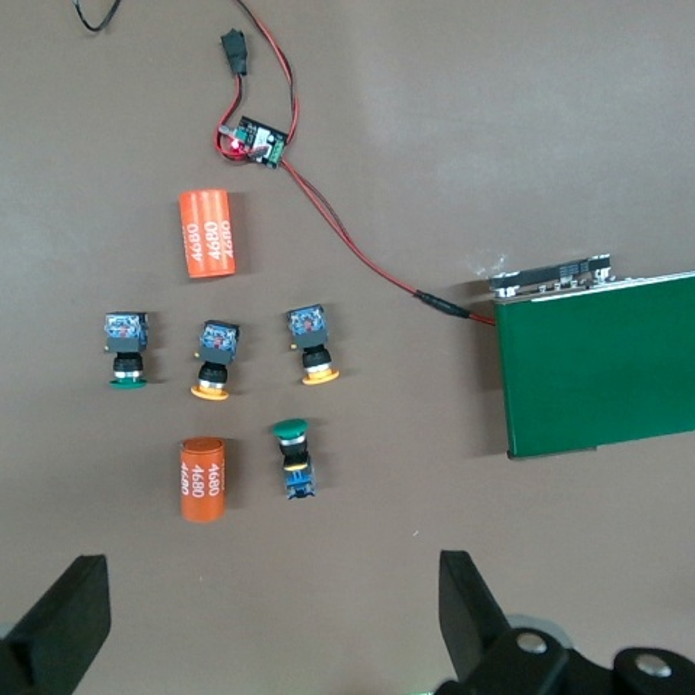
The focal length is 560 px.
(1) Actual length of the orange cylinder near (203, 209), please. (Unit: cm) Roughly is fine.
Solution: 8 centimeters.
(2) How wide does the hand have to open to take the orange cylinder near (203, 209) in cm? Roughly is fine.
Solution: 5 centimeters.
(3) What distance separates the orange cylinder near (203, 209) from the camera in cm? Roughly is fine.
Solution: 53 centimeters.
